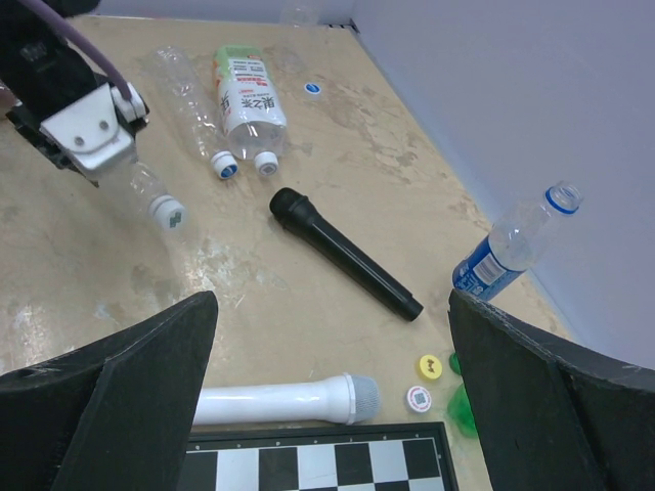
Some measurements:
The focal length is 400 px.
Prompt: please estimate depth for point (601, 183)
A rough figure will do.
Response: Around 523 mm.

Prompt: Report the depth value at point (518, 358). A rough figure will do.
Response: Around 93 mm.

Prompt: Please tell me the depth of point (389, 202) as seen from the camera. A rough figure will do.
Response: Around 615 mm.

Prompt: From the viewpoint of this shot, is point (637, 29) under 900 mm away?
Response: Yes.

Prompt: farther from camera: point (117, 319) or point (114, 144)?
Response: Point (117, 319).

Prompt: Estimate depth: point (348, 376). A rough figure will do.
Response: Around 399 mm.

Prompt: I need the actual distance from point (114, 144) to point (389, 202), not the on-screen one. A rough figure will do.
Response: Around 406 mm.

